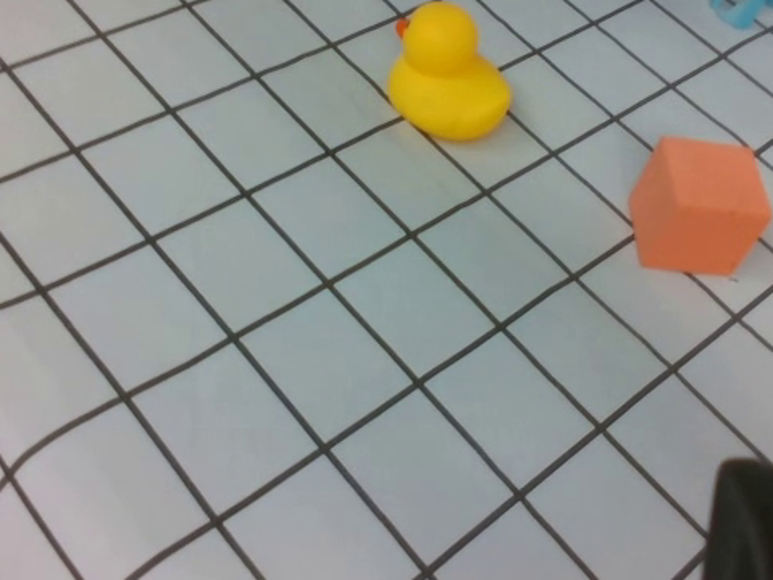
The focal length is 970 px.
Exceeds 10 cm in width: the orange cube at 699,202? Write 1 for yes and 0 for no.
0
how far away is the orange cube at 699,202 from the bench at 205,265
~17.8 cm
